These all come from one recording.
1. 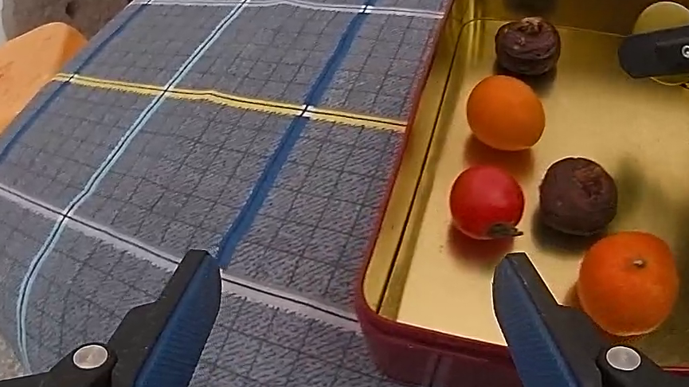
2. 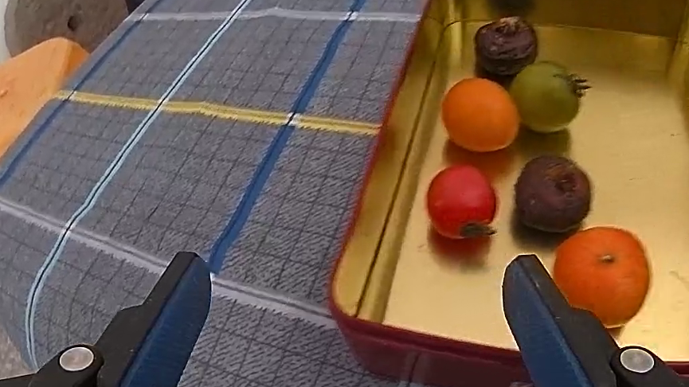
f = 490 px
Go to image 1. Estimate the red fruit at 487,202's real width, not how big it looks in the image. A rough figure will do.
around 3 centimetres

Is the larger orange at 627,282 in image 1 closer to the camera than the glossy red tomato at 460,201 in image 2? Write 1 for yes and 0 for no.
1

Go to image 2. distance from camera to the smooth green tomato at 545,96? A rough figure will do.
around 22 centimetres

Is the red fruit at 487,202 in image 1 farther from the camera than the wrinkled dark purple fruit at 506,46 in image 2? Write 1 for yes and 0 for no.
0

